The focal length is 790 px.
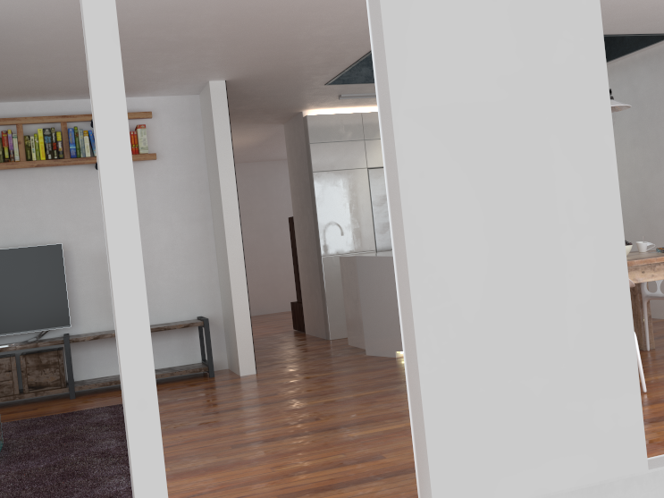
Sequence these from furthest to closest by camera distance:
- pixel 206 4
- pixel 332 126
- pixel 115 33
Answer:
pixel 332 126 → pixel 206 4 → pixel 115 33

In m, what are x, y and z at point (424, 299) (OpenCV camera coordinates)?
(0.28, 0.15, 2.40)

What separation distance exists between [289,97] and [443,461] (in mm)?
5857

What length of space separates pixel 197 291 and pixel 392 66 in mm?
5047

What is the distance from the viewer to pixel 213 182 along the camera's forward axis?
7.00 metres

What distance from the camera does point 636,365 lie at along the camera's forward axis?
2639mm

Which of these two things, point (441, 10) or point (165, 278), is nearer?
point (441, 10)

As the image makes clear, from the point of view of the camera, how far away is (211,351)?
6.80 m

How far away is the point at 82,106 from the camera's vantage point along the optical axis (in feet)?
22.6

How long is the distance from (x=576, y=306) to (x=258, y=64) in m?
4.30

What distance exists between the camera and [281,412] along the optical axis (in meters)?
5.03

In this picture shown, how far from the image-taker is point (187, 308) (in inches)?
280

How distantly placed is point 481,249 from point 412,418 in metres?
0.57

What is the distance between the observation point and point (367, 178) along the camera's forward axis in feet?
28.7

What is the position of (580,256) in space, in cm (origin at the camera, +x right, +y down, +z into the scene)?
(81, 2, 258)

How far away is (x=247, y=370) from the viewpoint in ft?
22.1

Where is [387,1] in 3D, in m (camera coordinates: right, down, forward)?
(0.17, -0.75, 2.39)

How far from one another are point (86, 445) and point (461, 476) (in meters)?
2.85

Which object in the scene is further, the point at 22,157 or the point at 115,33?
the point at 22,157

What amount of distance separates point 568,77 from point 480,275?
0.73 metres

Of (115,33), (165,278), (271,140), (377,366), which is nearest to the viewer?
(115,33)

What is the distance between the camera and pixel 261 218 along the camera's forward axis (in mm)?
13064

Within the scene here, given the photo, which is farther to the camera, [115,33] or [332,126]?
[332,126]
